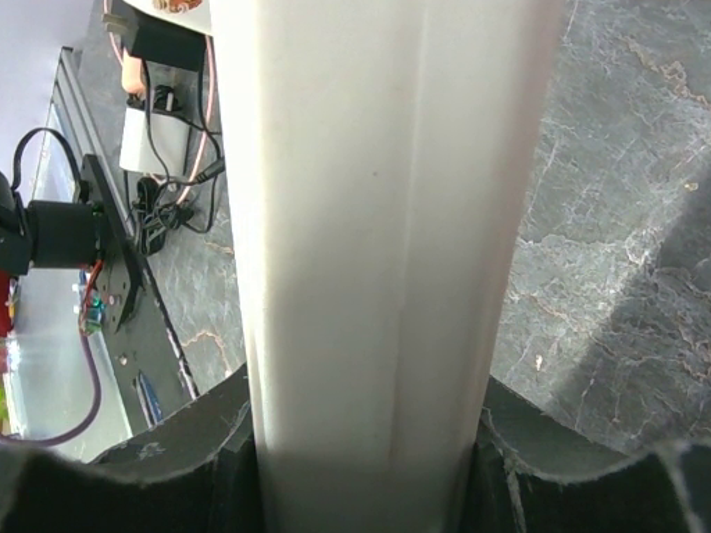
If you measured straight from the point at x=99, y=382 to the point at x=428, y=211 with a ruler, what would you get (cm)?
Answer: 59.4 cm
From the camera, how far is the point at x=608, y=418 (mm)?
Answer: 185 mm
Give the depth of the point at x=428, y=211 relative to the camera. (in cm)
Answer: 6.2 cm
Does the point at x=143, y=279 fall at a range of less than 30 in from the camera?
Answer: yes
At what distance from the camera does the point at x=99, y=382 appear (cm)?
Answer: 58.5 cm
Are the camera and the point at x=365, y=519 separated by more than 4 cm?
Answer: yes
